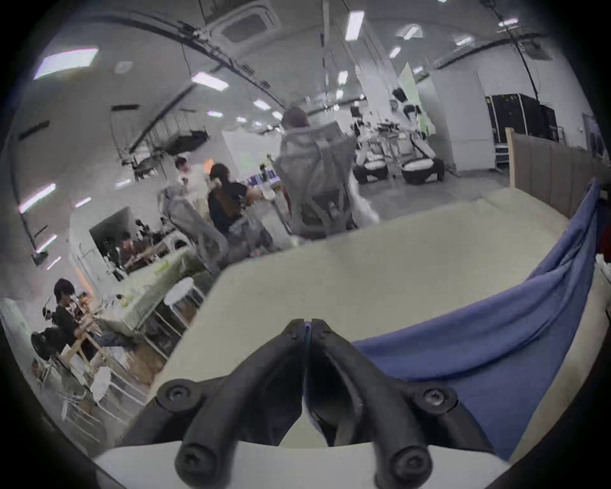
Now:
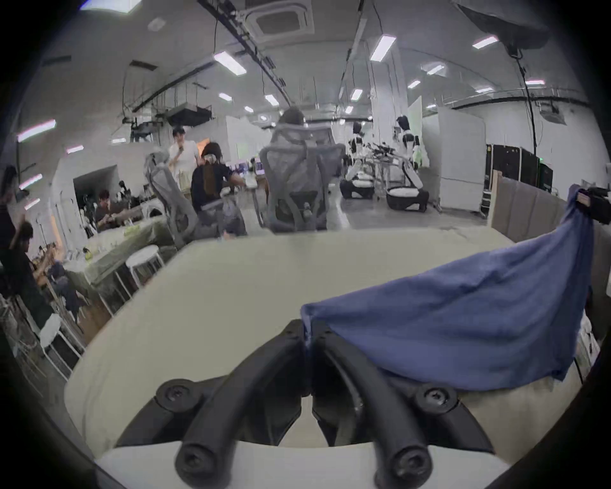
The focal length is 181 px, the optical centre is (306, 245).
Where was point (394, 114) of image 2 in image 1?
[386, 87]
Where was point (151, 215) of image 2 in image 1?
[176, 247]
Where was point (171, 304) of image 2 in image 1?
[225, 337]
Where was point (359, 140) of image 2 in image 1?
[360, 123]
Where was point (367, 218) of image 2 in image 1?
[388, 199]
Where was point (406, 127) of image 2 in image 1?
[403, 98]
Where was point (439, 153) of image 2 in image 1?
[443, 117]
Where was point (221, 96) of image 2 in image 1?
[211, 114]
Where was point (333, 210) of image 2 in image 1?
[353, 200]
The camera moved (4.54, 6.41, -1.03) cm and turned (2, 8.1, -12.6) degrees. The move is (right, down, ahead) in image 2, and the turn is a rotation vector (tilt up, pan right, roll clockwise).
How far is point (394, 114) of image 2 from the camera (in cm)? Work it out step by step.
Same point in image 1: (386, 87)
Lens distortion: too large to triangulate
Depth ~ 413.7 cm
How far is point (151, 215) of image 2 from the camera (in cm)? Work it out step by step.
Same point in image 1: (176, 247)
Lens distortion: too large to triangulate
Depth ~ 192.0 cm
